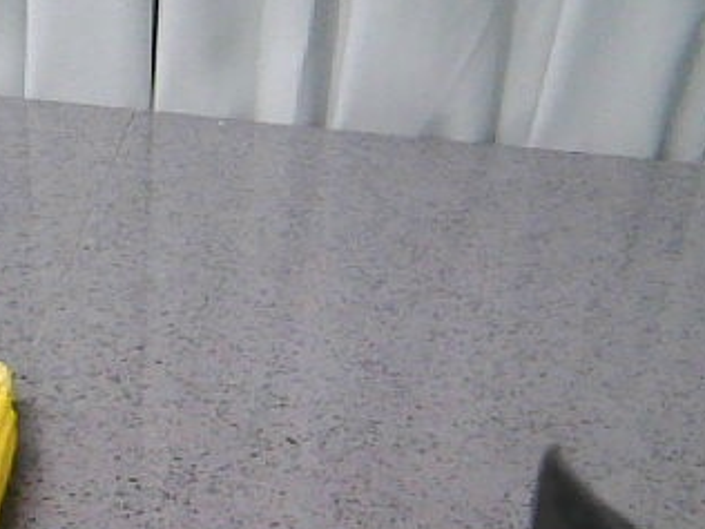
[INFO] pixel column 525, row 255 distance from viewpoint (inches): 26.0
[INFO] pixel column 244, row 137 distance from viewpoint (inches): 30.2
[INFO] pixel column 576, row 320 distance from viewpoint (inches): 23.7
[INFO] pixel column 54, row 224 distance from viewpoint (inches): 24.3
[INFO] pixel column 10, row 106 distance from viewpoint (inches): 29.9
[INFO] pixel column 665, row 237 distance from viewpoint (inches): 27.9
